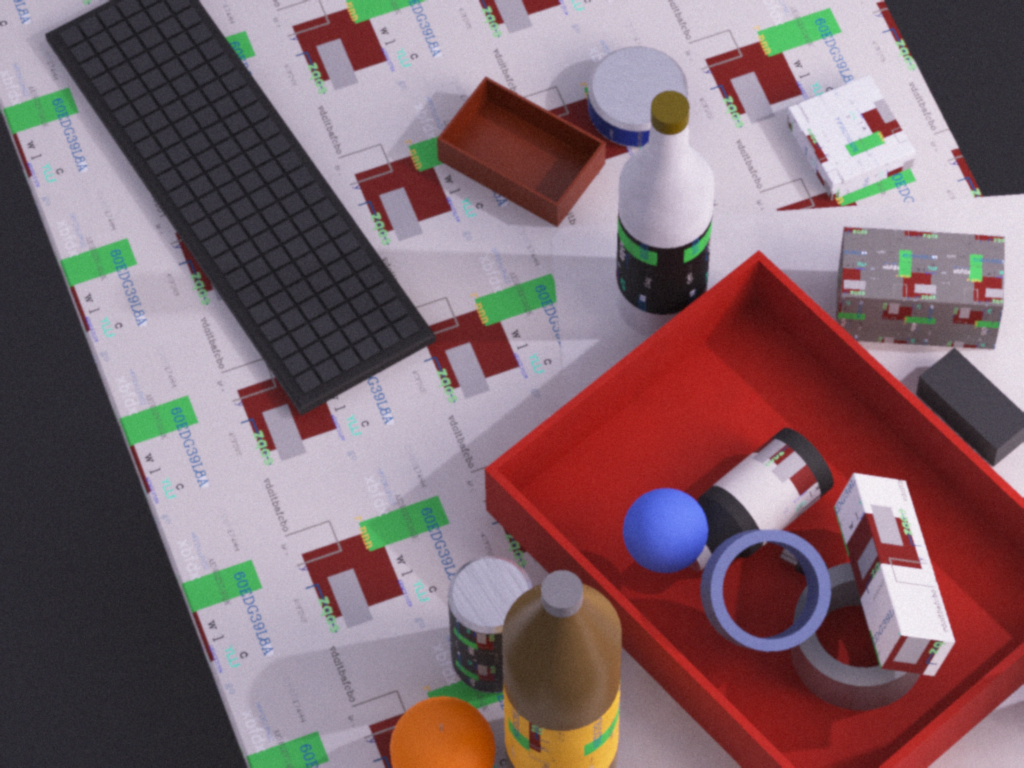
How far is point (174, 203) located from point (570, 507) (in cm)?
43.5

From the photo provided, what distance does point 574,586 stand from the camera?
2.847 m

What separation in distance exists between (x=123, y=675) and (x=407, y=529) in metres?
0.954

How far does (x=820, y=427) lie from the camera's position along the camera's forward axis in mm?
3252

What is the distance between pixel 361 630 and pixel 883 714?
0.420 meters

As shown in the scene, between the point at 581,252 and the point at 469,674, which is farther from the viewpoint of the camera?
the point at 581,252

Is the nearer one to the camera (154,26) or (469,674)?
(469,674)

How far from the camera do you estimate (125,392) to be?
3278mm

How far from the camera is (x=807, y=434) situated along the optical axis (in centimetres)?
324.9

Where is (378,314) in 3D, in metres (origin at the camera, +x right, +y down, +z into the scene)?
(-0.111, -0.058, 3.290)

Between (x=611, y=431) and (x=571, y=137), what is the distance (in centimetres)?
27.6

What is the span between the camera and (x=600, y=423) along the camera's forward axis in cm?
324.9

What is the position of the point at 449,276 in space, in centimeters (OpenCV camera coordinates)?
(-5.2, -9.0, 332.6)

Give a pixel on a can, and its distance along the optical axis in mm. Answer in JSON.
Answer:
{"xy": [630, 92], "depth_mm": 3369}

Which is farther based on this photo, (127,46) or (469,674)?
(127,46)

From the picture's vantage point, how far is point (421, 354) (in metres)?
3.292

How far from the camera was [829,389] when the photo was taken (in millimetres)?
3269

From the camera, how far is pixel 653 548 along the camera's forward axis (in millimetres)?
3098
